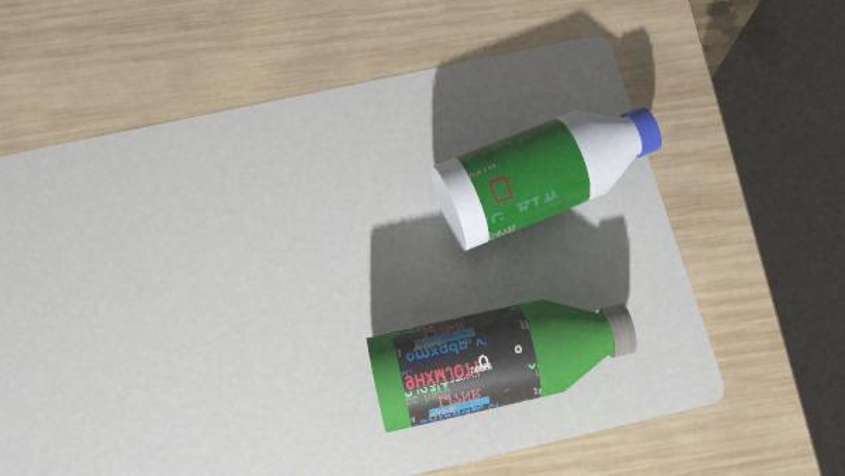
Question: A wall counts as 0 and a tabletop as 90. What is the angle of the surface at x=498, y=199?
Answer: 59°.

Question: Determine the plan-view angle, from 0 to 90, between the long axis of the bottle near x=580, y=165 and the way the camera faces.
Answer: 68°.

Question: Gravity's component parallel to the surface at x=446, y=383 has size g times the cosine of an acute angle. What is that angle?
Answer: 65°.

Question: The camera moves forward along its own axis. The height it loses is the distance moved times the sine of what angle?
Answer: 72°.

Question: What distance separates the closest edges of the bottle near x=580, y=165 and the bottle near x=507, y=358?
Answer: 4.1 cm.

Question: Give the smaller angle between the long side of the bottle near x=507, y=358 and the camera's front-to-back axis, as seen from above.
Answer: 79°.

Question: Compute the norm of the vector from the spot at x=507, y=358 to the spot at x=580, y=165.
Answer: 12.6 cm.

